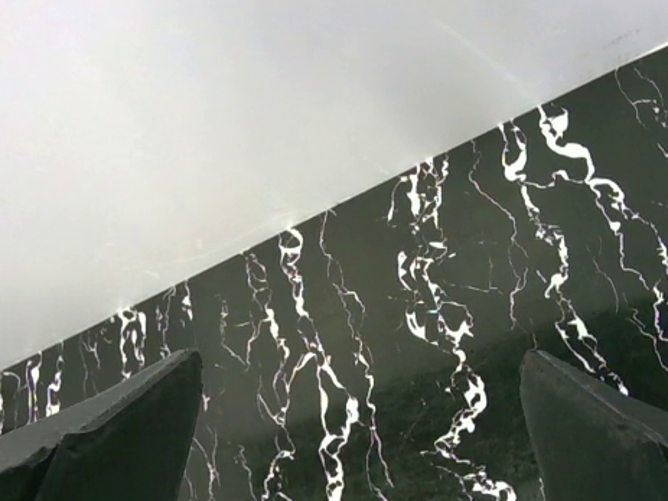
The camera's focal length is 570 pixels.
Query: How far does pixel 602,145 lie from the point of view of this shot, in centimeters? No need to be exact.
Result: 42 centimeters
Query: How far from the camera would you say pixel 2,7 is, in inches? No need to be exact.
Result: 11 inches
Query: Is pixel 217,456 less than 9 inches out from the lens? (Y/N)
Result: N
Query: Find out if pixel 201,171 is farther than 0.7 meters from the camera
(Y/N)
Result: N
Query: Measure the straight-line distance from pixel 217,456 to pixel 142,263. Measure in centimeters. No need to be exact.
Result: 20 centimeters
